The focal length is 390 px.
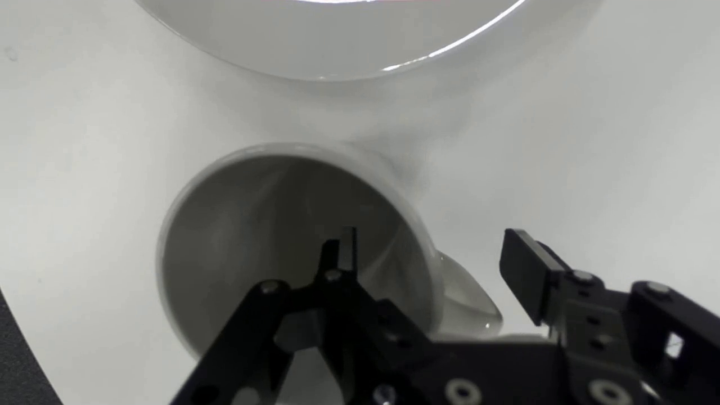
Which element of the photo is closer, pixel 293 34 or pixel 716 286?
pixel 293 34

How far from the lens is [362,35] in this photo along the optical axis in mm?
172

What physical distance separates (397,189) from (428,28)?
0.082 metres

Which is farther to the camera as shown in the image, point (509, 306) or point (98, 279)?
point (98, 279)

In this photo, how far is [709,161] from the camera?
18.6 cm

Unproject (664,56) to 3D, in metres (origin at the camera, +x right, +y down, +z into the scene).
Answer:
(0.142, -0.067, 0.176)

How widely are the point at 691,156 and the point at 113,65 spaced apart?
30.3 centimetres

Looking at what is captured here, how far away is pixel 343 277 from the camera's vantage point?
118 millimetres

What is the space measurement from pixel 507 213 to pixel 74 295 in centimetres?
28.5

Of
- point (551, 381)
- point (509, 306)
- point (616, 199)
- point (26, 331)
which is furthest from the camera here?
point (26, 331)

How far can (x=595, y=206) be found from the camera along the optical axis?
7.84 inches

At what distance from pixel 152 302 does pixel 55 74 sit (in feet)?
0.489

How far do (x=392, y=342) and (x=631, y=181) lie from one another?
174mm

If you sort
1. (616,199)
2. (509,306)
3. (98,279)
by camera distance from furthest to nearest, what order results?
(98,279)
(509,306)
(616,199)

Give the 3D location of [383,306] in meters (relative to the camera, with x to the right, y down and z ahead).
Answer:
(0.008, 0.028, 0.101)

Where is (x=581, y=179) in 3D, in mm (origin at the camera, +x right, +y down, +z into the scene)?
(116, -11, 196)

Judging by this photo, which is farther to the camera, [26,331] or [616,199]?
[26,331]

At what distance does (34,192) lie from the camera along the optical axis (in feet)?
0.805

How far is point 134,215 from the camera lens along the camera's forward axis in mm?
240

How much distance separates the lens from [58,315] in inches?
10.64

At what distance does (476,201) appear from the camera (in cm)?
20.7

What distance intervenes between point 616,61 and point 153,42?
9.17 inches

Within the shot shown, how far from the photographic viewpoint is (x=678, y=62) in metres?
0.176
